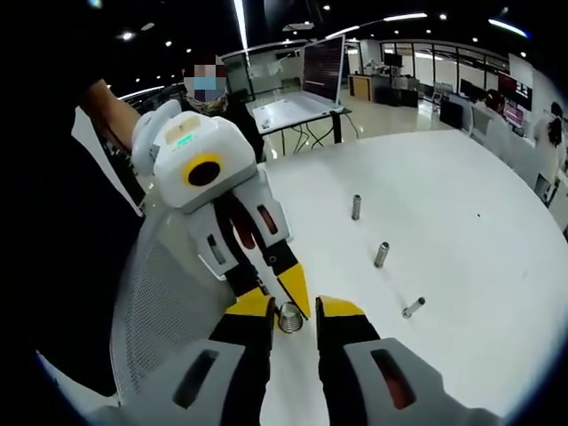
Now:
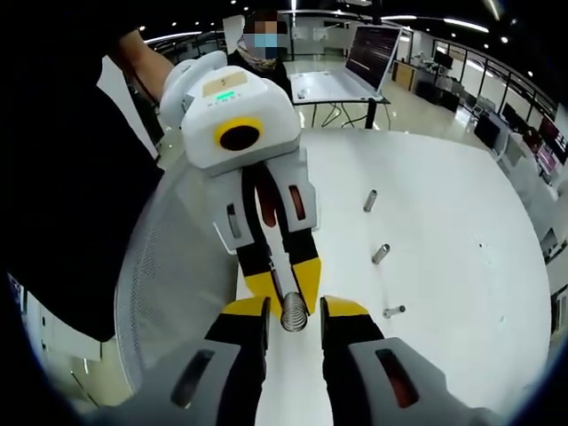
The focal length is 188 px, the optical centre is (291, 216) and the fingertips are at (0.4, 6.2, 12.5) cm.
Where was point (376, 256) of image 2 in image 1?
[378, 258]
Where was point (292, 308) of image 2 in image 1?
[287, 315]
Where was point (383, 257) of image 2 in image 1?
[385, 257]
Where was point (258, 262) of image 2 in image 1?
[246, 280]
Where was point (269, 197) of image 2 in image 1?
[243, 222]
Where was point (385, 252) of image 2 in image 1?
[385, 250]
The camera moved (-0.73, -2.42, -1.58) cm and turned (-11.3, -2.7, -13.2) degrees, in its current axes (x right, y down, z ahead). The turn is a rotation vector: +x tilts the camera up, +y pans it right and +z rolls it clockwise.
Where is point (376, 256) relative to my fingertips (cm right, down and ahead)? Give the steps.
In image 1: (378, 258)
Lens distortion: too large to triangulate
Depth ≈ 29.6 cm
Right of the camera ≈ 14.7 cm
Down from the camera ≈ 6.7 cm
From the fingertips = (right, down, depth) - fingertips = (14.7, 6.7, 29.6) - (0.4, 6.2, 12.5) = (14.3, 0.5, 17.1) cm
Is that point where the fingertips would close? no
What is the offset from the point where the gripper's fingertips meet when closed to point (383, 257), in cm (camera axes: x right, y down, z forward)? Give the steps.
In image 1: (385, 257)
Lens distortion: too large to triangulate
Depth ≈ 28.7 cm
Right of the camera ≈ 15.7 cm
Down from the camera ≈ 6.9 cm
From the fingertips = (right, down, depth) - fingertips = (15.7, 6.9, 28.7) - (0.4, 6.2, 12.5) = (15.3, 0.7, 16.2) cm
Is that point where the fingertips would close? no
